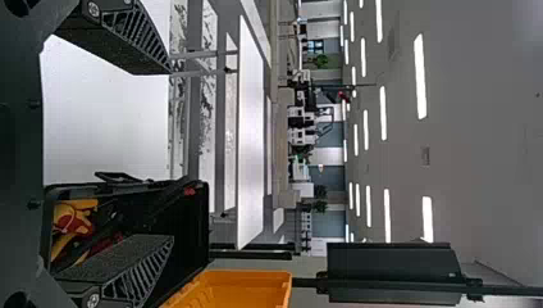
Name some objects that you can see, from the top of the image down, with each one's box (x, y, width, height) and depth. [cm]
1. white table: [40, 0, 130, 184], 48.4 cm
2. white table: [236, 15, 29, 234], 162.5 cm
3. green plant: [314, 54, 15, 15], 1031.3 cm
4. black toolbox: [41, 172, 169, 136], 58.2 cm
5. green plant: [314, 185, 14, 14], 1121.7 cm
6. yellow tool: [51, 199, 48, 65], 35.2 cm
7. green plant: [312, 200, 16, 13], 1147.4 cm
8. orange plastic bin: [161, 271, 131, 37], 54.9 cm

